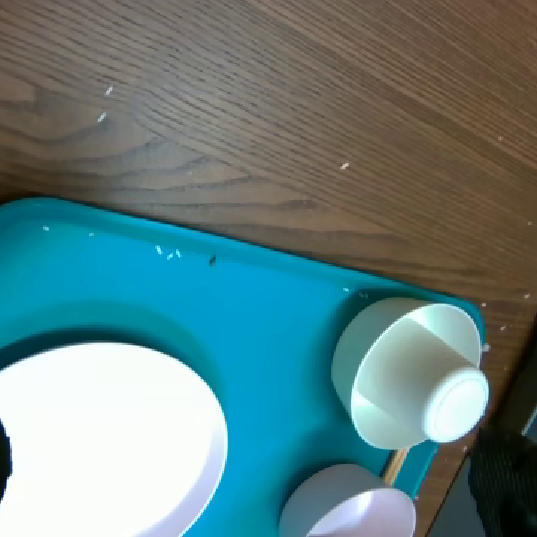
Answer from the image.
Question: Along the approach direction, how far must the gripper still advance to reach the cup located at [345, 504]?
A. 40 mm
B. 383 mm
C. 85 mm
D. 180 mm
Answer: D

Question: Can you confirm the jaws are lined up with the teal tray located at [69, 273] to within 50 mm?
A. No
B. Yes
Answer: A

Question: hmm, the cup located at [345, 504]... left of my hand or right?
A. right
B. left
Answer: A

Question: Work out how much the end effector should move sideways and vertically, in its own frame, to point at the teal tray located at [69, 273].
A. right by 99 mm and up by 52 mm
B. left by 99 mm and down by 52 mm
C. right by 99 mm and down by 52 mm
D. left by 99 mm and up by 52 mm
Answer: B

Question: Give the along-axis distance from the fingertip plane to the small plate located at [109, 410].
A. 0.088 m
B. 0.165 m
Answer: B

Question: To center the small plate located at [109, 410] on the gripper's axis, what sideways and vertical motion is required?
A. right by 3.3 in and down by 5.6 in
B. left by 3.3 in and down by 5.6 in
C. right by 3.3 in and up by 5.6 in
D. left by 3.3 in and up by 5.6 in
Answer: B

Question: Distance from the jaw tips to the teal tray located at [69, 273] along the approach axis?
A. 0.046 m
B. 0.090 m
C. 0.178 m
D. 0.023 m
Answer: C

